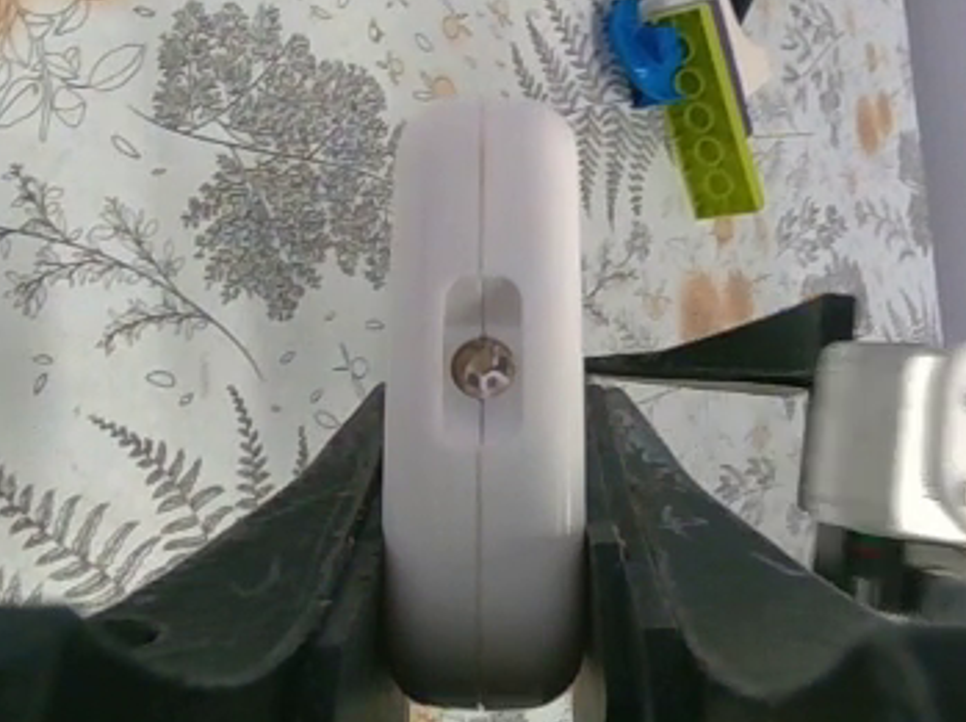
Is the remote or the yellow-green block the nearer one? the remote
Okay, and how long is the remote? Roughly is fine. roughly 0.05 m
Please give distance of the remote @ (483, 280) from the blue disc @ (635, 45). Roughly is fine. roughly 0.41 m
